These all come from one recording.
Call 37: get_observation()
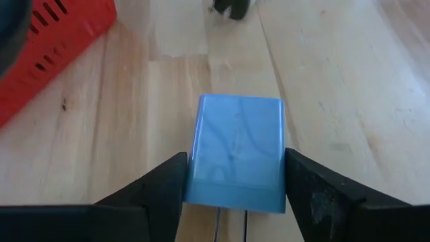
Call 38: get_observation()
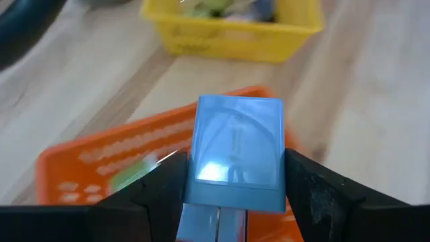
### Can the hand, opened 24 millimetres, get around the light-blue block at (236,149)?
Nope

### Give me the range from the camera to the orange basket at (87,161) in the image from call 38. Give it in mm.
144

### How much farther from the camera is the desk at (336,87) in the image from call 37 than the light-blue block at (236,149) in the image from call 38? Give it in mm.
41

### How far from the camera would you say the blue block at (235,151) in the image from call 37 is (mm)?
100

